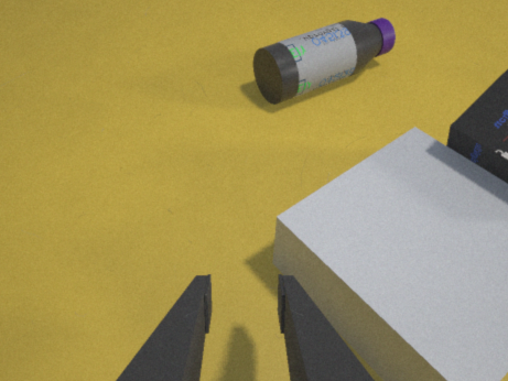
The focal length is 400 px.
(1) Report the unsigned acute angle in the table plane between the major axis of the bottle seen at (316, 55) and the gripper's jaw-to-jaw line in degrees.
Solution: Roughly 30°
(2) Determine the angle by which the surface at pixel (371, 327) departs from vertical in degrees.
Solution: Roughly 0°
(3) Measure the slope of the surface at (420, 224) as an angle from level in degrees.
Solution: Roughly 0°
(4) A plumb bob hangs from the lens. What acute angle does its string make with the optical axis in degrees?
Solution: Roughly 41°
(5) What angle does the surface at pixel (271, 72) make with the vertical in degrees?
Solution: Roughly 0°
